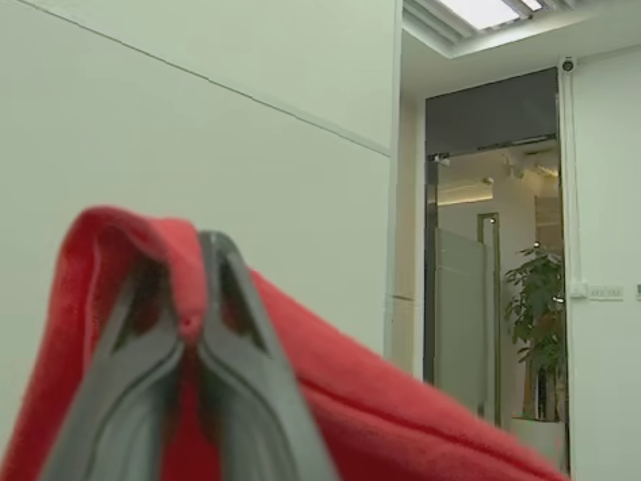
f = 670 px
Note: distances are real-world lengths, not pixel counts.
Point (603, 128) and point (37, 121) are 377.3 cm apart.
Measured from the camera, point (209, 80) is 98.2 cm away.
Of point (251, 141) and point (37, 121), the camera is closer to point (37, 121).
